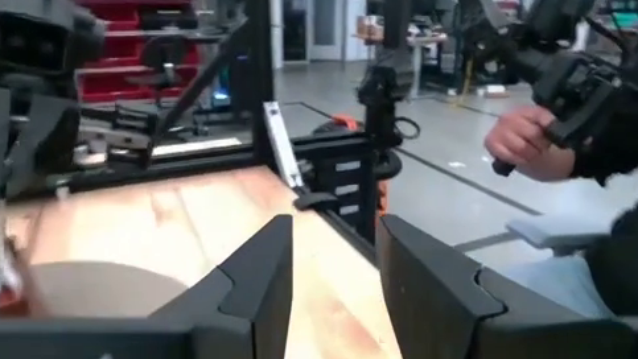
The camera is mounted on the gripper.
1. Is the spot at (83, 217) located more distant from the camera compared to the spot at (399, 58)?
A. Yes B. No
B. No
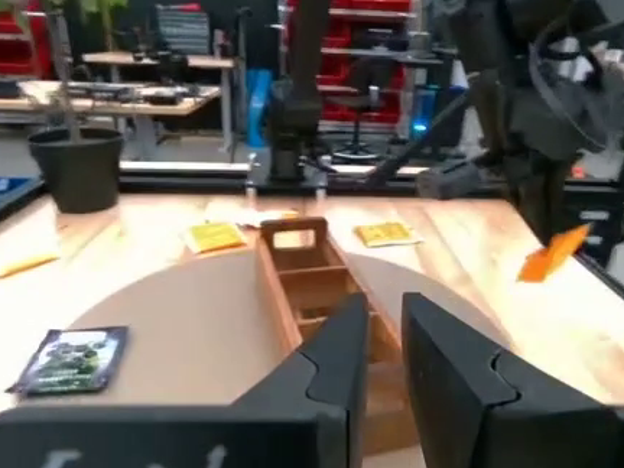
2. Is the spot at (353, 353) located more distant from the camera compared to the spot at (522, 188)?
A. Yes B. No
B. No
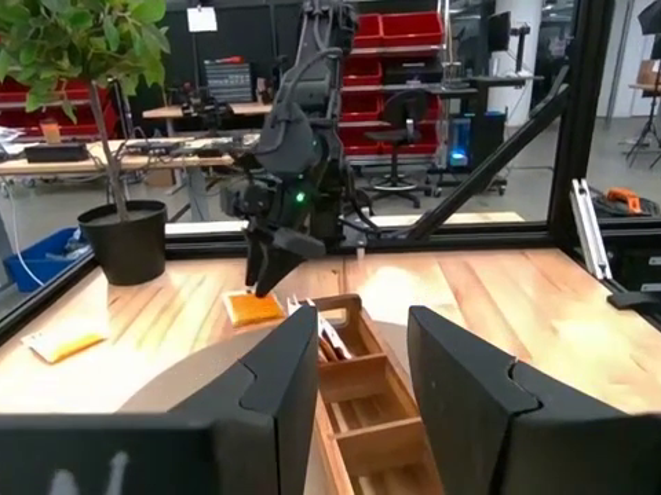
3. Is the spot at (625, 125) located more distant from the camera compared to the spot at (588, 39)?
A. No B. Yes
B. Yes
